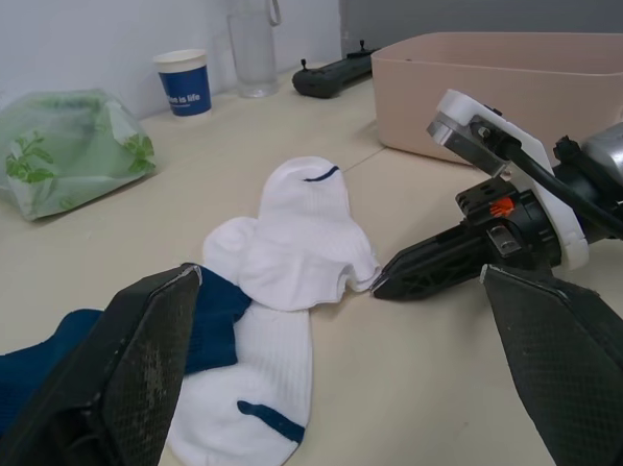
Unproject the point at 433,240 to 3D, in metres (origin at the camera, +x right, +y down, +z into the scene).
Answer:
(0.076, 0.005, 0.259)

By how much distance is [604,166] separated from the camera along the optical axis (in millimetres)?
204

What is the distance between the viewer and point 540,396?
0.079m

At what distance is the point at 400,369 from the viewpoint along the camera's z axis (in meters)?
0.220

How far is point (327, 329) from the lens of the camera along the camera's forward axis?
0.249 m

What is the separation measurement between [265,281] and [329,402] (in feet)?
0.309

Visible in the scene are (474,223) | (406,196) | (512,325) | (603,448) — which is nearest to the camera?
(603,448)

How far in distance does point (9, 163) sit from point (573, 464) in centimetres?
45.4

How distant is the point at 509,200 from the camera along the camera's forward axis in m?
0.221

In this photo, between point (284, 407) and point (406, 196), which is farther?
point (406, 196)

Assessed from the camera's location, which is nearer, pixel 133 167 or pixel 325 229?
pixel 325 229

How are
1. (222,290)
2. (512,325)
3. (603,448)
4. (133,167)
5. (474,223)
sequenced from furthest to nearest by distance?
(133,167), (222,290), (474,223), (512,325), (603,448)

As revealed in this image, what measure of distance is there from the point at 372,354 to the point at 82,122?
15.23 inches

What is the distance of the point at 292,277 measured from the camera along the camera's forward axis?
276mm

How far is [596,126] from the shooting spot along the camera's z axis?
1.090 ft

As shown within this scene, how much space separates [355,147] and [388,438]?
1.146ft

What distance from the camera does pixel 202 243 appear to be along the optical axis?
13.25 inches

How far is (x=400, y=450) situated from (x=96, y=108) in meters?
0.442

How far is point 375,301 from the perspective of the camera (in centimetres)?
26.5

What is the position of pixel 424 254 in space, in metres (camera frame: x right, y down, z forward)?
(0.068, 0.013, 0.251)

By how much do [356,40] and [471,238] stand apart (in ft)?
2.567

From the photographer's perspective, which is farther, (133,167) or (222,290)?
(133,167)

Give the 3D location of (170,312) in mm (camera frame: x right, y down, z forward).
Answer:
(-28, 15, 80)
